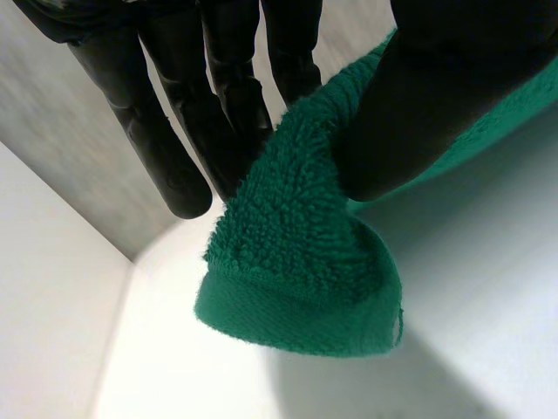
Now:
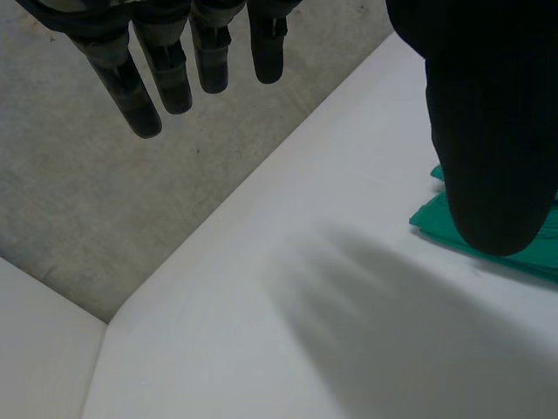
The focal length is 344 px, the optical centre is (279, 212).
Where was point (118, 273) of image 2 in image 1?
[148, 217]
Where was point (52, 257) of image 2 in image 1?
[92, 193]
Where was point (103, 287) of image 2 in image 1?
[133, 228]
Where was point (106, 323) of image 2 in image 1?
[130, 260]
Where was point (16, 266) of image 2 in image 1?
[59, 195]
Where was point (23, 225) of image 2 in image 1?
[71, 158]
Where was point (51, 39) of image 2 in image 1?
out of view
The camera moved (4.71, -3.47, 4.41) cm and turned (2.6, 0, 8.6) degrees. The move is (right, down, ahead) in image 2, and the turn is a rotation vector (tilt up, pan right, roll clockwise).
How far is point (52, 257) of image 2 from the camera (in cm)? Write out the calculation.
Same point in image 1: (92, 193)
Lens distortion: small
Corrected for the turn = (92, 193) rotated by (-2.6, 0, -8.6) degrees = (92, 237)
Parallax in x = 92 − 52 = 40 px
Pixels from centre = 92 − 279 = -187 px
Depth = (focal length × move right − pixels from centre × move ahead) / parallax = (344 × 4.71 − (-187) × 4.41) / 40 = (1620.24 − (-824.67)) / 40 = 2444.91 / 40 = 61.1 cm
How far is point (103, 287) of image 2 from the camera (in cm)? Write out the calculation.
Same point in image 1: (133, 228)
Lens distortion: small
Corrected for the turn = (133, 228) rotated by (-2.6, 0, -8.6) degrees = (138, 265)
Parallax in x = 138 − 103 = 35 px
Pixels from centre = 138 − 279 = -141 px
Depth = (focal length × move right − pixels from centre × move ahead) / parallax = (344 × 4.71 − (-141) × 4.41) / 35 = (1620.24 − (-621.81)) / 35 = 2242.05 / 35 = 64.1 cm
